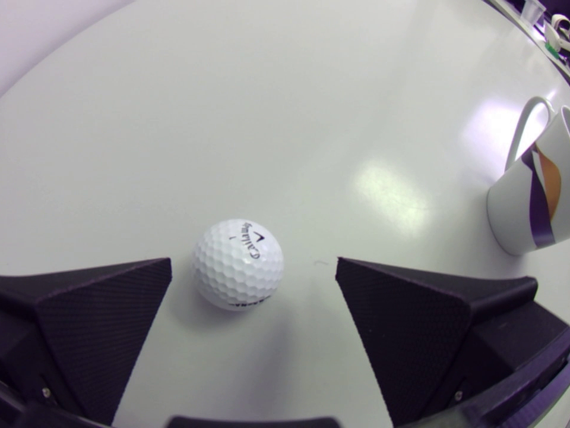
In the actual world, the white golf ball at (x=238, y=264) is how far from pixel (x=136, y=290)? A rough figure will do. 42 millimeters
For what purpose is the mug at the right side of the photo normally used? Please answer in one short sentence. It is normally used for drinking beverages.
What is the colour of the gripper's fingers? Black
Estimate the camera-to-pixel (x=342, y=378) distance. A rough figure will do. 129 millimeters
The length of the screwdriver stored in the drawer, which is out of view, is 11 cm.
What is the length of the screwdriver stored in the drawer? 11 cm
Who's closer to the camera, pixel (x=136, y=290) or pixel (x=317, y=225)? pixel (x=136, y=290)
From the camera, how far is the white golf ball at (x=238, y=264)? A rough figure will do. 106 millimeters
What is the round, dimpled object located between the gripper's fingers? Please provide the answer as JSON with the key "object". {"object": "golf ball"}
